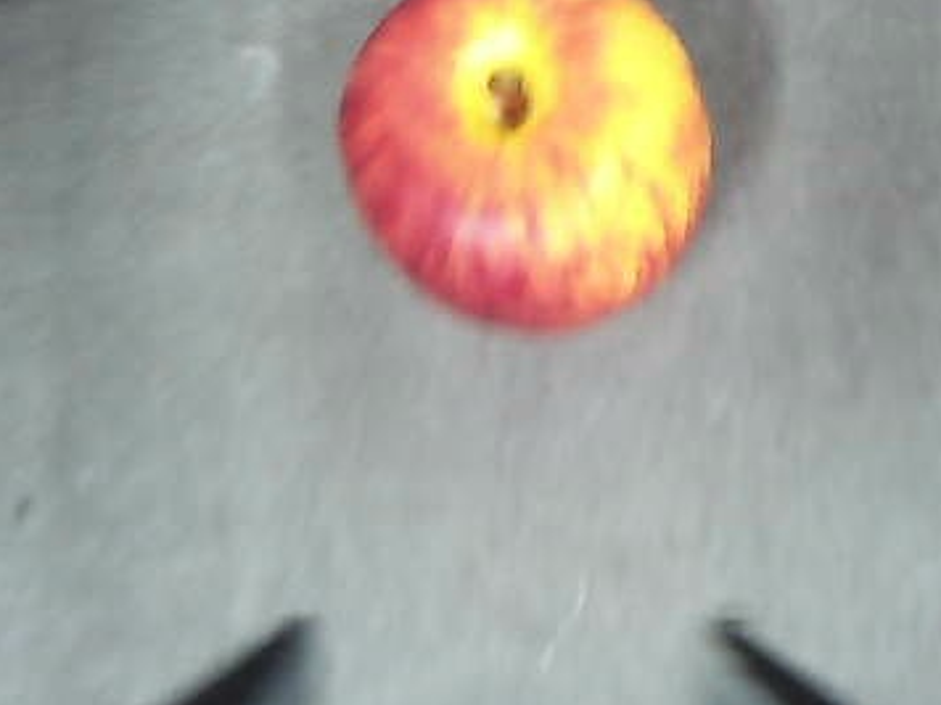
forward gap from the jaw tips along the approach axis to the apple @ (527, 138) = 11.4 cm
